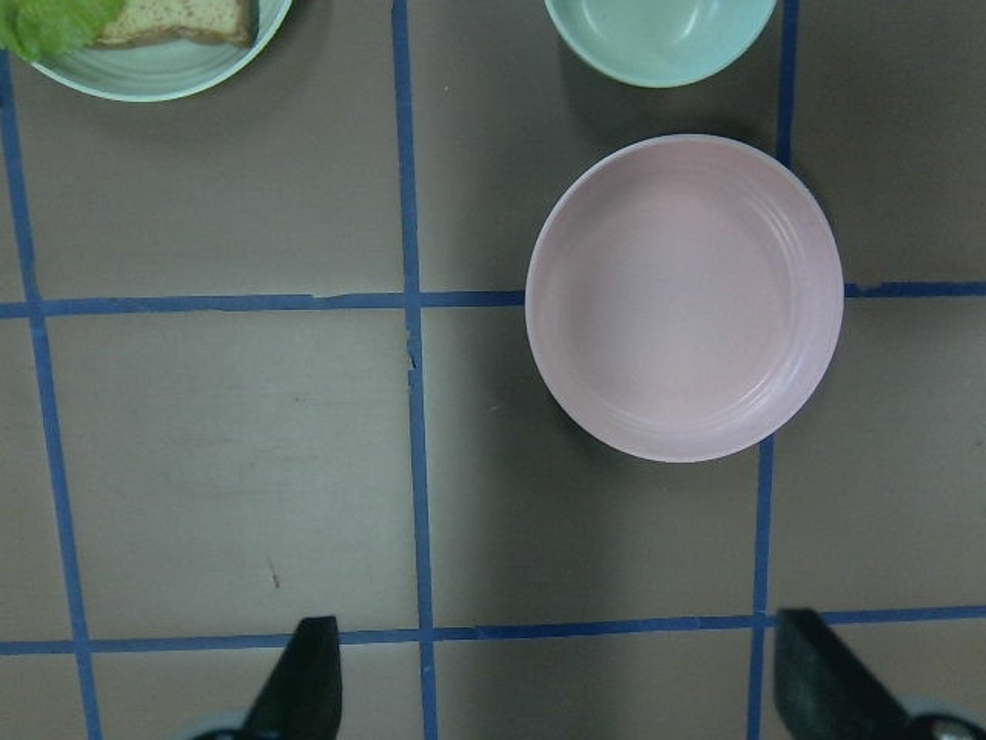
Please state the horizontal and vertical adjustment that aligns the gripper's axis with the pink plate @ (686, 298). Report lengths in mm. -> right by 109 millimetres; up by 71 millimetres
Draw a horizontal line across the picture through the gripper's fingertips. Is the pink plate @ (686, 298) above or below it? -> above
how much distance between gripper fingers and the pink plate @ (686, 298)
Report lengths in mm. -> 345 millimetres
